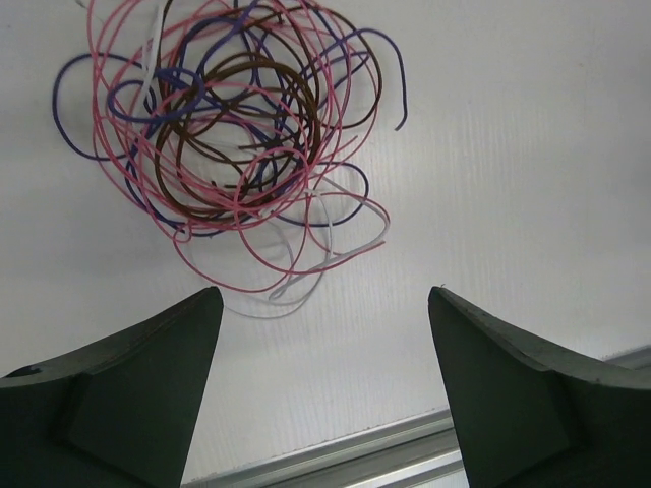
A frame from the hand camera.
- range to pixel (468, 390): 10.8 centimeters
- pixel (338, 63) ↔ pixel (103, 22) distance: 11.7 centimeters
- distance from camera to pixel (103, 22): 18.8 centimeters
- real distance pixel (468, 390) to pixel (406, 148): 16.6 centimeters
